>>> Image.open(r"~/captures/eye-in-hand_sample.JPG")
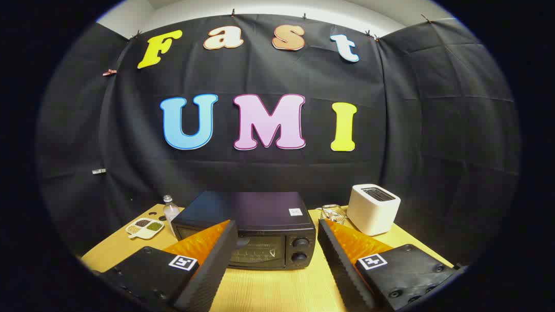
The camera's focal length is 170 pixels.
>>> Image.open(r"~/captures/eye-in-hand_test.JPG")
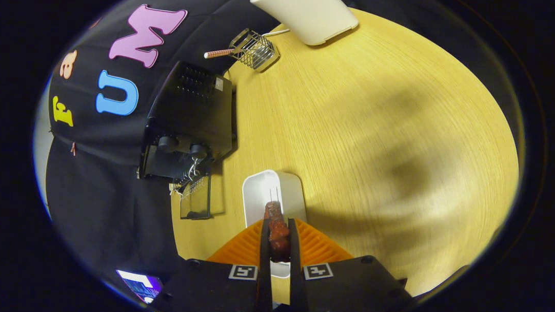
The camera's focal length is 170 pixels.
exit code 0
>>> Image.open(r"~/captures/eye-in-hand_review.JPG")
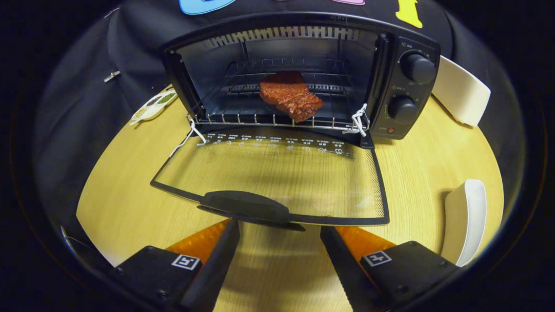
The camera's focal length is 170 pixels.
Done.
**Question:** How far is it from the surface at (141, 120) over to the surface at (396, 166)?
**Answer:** 61.5 centimeters

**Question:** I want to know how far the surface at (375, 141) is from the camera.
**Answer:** 22.0 centimeters

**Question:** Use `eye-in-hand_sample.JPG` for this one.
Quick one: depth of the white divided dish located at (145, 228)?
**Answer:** 44.6 centimeters

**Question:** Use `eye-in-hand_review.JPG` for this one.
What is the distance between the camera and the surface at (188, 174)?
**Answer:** 21.6 centimeters

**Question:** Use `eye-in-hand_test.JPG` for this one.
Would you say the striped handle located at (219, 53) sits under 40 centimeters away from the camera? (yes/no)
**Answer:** yes

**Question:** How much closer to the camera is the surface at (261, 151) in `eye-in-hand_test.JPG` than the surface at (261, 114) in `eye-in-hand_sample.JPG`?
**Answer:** 51.2 centimeters

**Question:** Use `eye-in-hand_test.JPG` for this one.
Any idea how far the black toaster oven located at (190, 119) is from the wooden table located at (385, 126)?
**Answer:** 30.2 centimeters

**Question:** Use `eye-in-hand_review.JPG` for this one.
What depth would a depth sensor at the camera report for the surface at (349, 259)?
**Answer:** 7.5 centimeters

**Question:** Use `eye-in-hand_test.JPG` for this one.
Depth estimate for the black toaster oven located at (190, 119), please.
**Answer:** 27.1 centimeters

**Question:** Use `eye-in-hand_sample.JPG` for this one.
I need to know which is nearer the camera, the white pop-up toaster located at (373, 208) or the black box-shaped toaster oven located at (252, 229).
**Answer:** the black box-shaped toaster oven

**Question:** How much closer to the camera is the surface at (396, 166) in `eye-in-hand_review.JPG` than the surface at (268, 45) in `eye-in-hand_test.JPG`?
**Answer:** 12.8 centimeters

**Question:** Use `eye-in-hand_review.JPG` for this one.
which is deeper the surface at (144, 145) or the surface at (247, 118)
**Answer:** the surface at (144, 145)

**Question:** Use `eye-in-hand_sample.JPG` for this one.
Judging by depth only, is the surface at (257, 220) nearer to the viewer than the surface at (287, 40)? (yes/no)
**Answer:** yes

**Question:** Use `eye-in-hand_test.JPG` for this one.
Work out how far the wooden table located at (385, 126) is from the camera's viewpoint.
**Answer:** 14.9 centimeters

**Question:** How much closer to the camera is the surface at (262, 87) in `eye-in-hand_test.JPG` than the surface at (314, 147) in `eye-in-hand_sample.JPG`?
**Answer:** 51.2 centimeters

